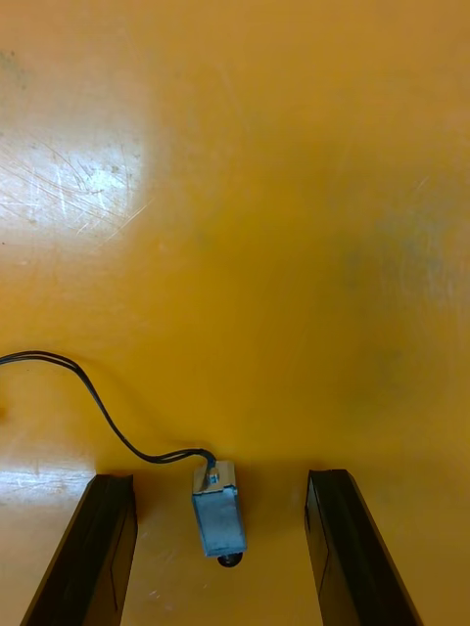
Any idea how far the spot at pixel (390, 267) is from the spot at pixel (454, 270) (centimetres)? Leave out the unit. 1.6
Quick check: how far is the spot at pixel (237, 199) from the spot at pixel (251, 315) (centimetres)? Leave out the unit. 2.8
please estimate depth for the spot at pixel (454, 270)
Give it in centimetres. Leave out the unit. 9.3
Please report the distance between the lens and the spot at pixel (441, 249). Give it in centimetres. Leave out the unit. 9.2
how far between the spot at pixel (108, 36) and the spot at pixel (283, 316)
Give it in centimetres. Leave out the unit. 7.3
